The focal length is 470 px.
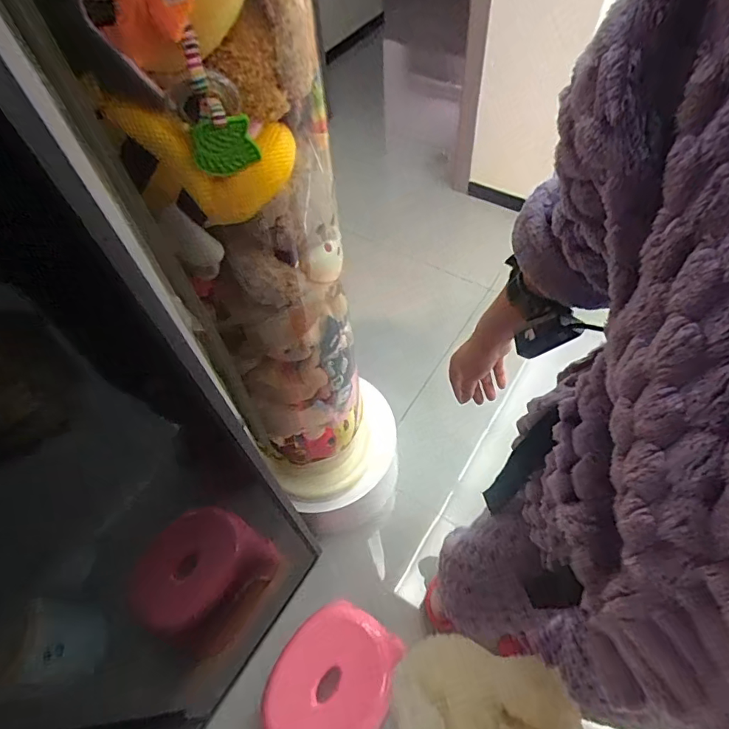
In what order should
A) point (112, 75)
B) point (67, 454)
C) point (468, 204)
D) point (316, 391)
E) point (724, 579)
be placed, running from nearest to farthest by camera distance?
point (724, 579)
point (112, 75)
point (316, 391)
point (67, 454)
point (468, 204)

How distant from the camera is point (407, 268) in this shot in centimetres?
187.9

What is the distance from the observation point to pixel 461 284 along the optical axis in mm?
1911

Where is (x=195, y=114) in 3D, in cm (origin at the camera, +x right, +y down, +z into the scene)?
(-14.9, -22.0, 41.7)

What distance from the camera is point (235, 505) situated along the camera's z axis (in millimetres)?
1232

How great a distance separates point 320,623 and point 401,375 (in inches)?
36.55

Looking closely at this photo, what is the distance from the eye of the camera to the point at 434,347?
70.75 inches

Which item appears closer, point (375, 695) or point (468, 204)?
point (375, 695)

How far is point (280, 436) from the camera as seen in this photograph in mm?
896

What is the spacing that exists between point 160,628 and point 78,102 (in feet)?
3.374

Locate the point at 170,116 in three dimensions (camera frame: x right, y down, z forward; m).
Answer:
(-0.169, -0.216, 0.412)

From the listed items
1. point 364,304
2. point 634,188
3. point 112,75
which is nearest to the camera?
point 634,188

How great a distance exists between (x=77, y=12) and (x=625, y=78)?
1.205 ft

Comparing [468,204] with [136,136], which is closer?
[136,136]

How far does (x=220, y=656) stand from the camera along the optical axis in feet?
3.711

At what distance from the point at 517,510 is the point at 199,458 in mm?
876

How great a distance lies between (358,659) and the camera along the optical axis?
1012mm

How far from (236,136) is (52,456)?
0.831 m

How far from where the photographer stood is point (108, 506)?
3.396ft

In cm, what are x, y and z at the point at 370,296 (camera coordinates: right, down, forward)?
(2.4, -25.4, 177.4)

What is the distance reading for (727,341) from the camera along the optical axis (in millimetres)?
186

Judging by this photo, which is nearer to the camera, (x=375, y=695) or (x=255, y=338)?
(x=255, y=338)

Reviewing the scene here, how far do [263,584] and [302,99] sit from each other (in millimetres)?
1154
